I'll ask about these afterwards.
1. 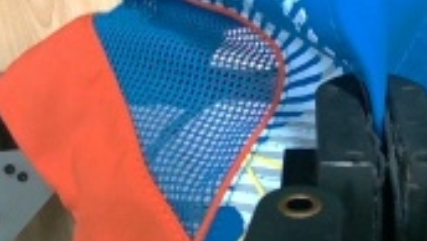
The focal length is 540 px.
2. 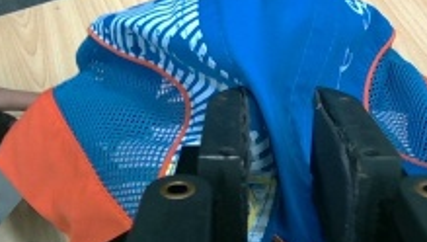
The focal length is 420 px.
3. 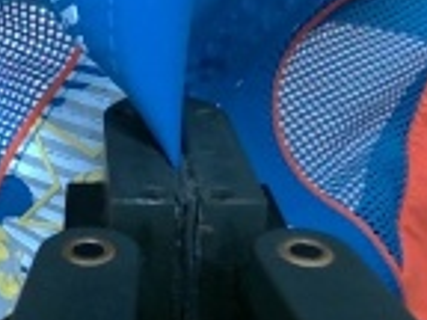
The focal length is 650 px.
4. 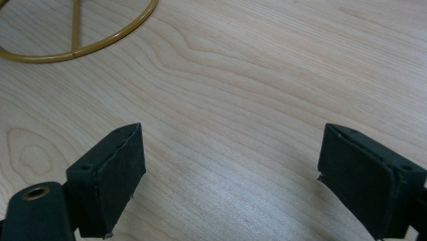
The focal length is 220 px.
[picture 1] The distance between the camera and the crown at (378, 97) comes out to 9 centimeters.
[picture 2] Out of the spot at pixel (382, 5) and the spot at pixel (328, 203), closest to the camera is the spot at pixel (328, 203).
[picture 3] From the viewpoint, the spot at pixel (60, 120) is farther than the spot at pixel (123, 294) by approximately 7 centimeters.
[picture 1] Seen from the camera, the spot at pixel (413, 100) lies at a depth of 9 centimeters.
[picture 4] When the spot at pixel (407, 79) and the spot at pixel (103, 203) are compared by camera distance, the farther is the spot at pixel (407, 79).
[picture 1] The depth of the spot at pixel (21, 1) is 46 centimeters.
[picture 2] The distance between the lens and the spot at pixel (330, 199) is 9 centimeters.
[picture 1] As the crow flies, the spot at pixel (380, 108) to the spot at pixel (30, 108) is 12 centimeters.
